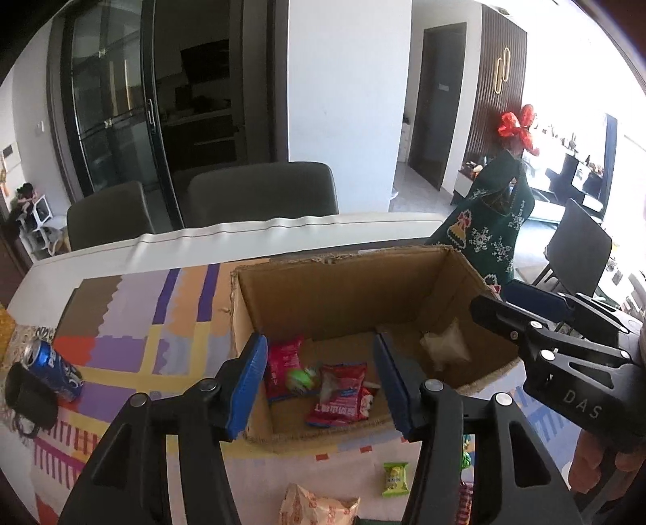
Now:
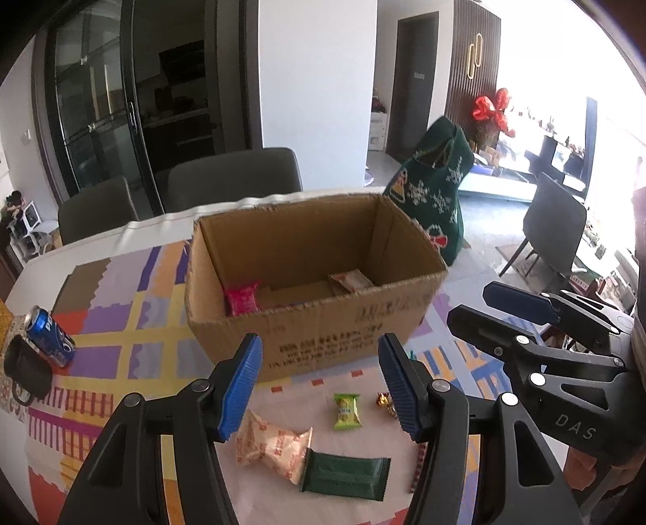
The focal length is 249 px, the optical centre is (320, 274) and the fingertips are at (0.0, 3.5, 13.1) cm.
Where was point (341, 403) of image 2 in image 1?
[391, 473]
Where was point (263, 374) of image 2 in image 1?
[308, 440]
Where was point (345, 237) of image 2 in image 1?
[406, 290]
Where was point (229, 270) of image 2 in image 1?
[269, 324]
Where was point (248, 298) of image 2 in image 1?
[291, 358]
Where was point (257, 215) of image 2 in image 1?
[312, 268]
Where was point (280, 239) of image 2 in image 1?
[335, 294]
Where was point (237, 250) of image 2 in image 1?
[282, 304]
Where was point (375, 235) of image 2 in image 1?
[437, 288]
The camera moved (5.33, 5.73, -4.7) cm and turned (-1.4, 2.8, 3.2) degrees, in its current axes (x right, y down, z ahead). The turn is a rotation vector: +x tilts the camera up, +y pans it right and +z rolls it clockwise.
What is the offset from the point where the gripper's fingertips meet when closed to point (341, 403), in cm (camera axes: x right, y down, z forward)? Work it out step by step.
In image 1: (391, 473)
Lens distortion: too large to triangulate
Estimated depth: about 24.7 cm
Right of the camera: about 2.3 cm
Down from the camera: about 14.3 cm
From the fingertips = (right, down, depth) - fingertips = (2.3, 14.3, 24.7) - (0.0, 3.5, 13.1) = (2.3, 10.8, 11.6) cm
Between the fingers? no
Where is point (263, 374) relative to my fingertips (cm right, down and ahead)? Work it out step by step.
In image 1: (308, 440)
Lens distortion: too large to triangulate
Estimated depth: about 25.1 cm
Right of the camera: about -6.1 cm
Down from the camera: about 10.9 cm
From the fingertips = (right, down, depth) - fingertips = (-6.1, 10.9, 25.1) - (0.0, 3.5, 13.1) = (-6.1, 7.4, 12.0) cm
Between the fingers? no
